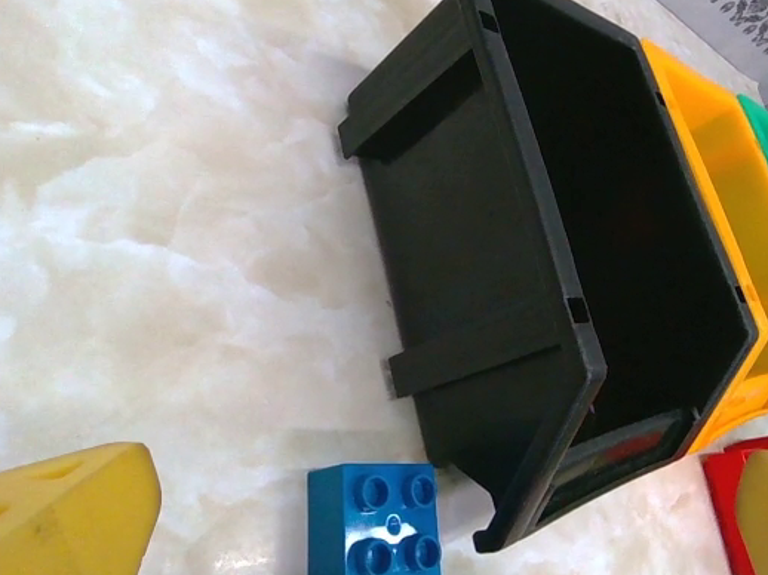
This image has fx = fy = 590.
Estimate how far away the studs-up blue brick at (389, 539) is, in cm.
16.3
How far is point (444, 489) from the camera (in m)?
0.20
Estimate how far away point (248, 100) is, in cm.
20.4
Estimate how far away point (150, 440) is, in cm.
14.4
